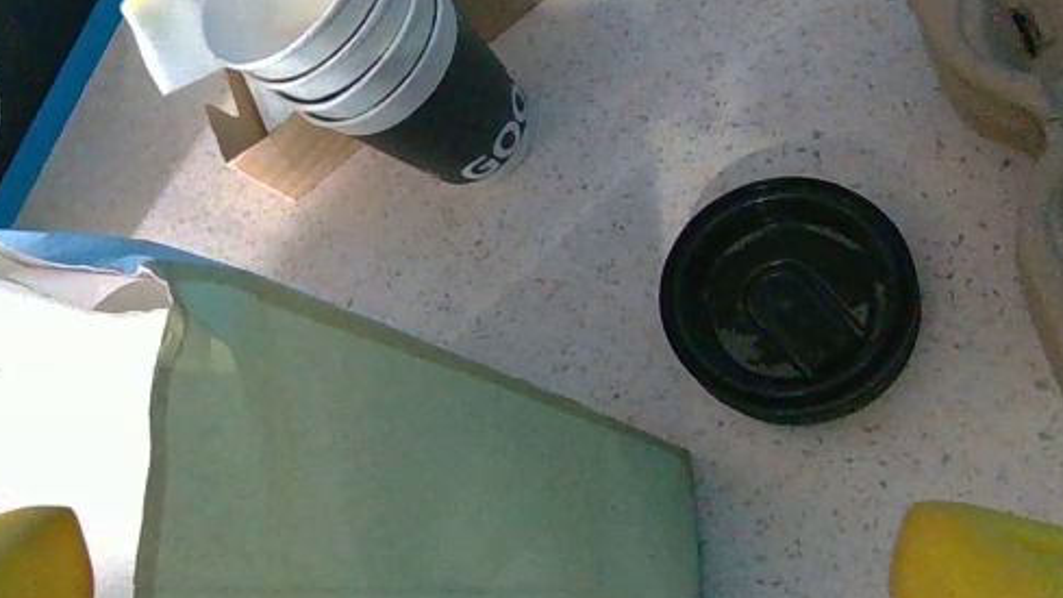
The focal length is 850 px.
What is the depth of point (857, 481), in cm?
31.1
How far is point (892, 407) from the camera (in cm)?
31.4
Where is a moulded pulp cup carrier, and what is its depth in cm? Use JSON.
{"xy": [1059, 72], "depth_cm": 25.4}
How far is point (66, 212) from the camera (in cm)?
67.2
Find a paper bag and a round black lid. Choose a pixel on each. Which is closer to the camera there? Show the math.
Paper bag: at (429, 529), depth: about 18.3 cm
Round black lid: at (790, 299), depth: about 32.3 cm
Depths: 18.3 < 32.3
Closer: paper bag
